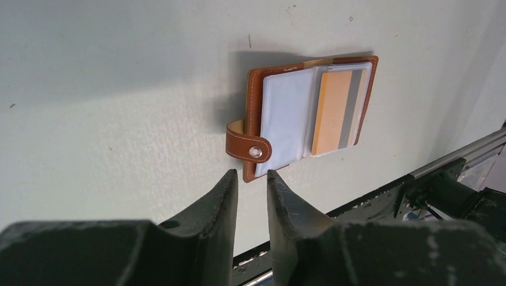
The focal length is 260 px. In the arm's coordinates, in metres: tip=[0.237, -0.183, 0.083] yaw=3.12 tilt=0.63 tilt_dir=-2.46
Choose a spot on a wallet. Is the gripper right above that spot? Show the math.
Wallet: pixel (308, 96)
Going straight down, the gripper lands at: (206, 127)
Offset right in the picture ~ 0.092 m
Offset up in the picture ~ 0.015 m
Picture right, in the arm's axes = (cos(yaw), sin(yaw)) = (cos(3.12), sin(3.12)) = (-1.000, 0.022)
Picture up, in the arm's axes = (-sin(yaw), cos(yaw)) = (-0.022, -1.000)
Move = offset right * picture right + offset up * picture up = 0.092 * (-1.000, 0.022) + 0.015 * (-0.022, -1.000) = (-0.092, -0.013) m
Goal = tip + move = (0.237, -0.183) + (-0.092, -0.013) = (0.145, -0.196) m
Length of the move = sqrt((-0.092)**2 + (-0.013)**2) = 0.093 m
Lined up (within 0.02 m)? 0.093 >= 0.02, so no
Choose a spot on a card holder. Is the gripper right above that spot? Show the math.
Card holder: pixel (248, 147)
Going straight down, the gripper lands at: (206, 127)
Offset right in the picture ~ 0.020 m
Offset up in the picture ~ -0.007 m
Picture right, in the arm's axes = (cos(yaw), sin(yaw)) = (cos(3.12), sin(3.12)) = (-1.000, 0.022)
Picture up, in the arm's axes = (-sin(yaw), cos(yaw)) = (-0.022, -1.000)
Move = offset right * picture right + offset up * picture up = 0.020 * (-1.000, 0.022) + (-0.007) * (-0.022, -1.000) = (-0.020, 0.007) m
Goal = tip + move = (0.237, -0.183) + (-0.020, 0.007) = (0.217, -0.176) m
Length of the move = sqrt((-0.020)**2 + 0.007**2) = 0.021 m
Lined up (within 0.02 m)? 0.021 >= 0.02, so no
